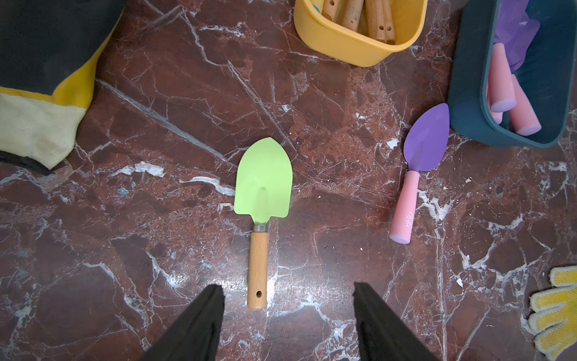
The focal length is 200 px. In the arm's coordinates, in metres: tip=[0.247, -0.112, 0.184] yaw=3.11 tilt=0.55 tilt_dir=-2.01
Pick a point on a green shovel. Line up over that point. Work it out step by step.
Green shovel: at (265, 168)
Going straight down, the gripper lands at: (257, 228)
Offset right in the image: about 0.012 m
Offset up in the image: about 0.070 m
Image right, in the arm's axes = (cos(yaw), sin(yaw)) = (cos(3.11), sin(3.11)) = (-1.000, 0.032)
Image up, in the arm's axes = (-sin(yaw), cos(yaw)) = (-0.032, -1.000)
Move = offset right * image right + offset up * image up = 0.012 * (-1.000, 0.032) + 0.070 * (-0.032, -1.000) = (-0.014, -0.070) m
New position = tip + move = (0.247, -0.112) + (-0.014, -0.070) = (0.233, -0.182) m
Distance to move = sqrt((-0.014)^2 + (-0.070)^2) = 0.071 m
Lined up before moving (within 0.02 m)? 0.071 >= 0.02, so no
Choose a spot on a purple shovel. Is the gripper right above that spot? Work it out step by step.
Purple shovel: at (427, 138)
Going straight down, the gripper lands at: (257, 228)
Offset right in the image: about 0.267 m
Offset up in the image: about 0.118 m
Image right, in the arm's axes = (cos(yaw), sin(yaw)) = (cos(3.11), sin(3.11)) = (-1.000, 0.032)
Image up, in the arm's axes = (-sin(yaw), cos(yaw)) = (-0.032, -1.000)
Move = offset right * image right + offset up * image up = 0.267 * (-1.000, 0.032) + 0.118 * (-0.032, -1.000) = (-0.271, -0.109) m
New position = tip + move = (0.247, -0.112) + (-0.271, -0.109) = (-0.024, -0.221) m
Distance to move = sqrt((-0.271)^2 + (-0.109)^2) = 0.292 m
Lined up (within 0.02 m)? 0.292 >= 0.02, so no
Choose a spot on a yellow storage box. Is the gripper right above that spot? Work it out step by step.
Yellow storage box: at (327, 38)
Going straight down, the gripper lands at: (257, 228)
Offset right in the image: about 0.083 m
Offset up in the image: about 0.217 m
Image right, in the arm's axes = (cos(yaw), sin(yaw)) = (cos(3.11), sin(3.11)) = (-1.000, 0.032)
Image up, in the arm's axes = (-sin(yaw), cos(yaw)) = (-0.032, -1.000)
Move = offset right * image right + offset up * image up = 0.083 * (-1.000, 0.032) + 0.217 * (-0.032, -1.000) = (-0.090, -0.214) m
New position = tip + move = (0.247, -0.112) + (-0.090, -0.214) = (0.157, -0.326) m
Distance to move = sqrt((-0.090)^2 + (-0.214)^2) = 0.232 m
Lined up (within 0.02 m)? 0.232 >= 0.02, so no
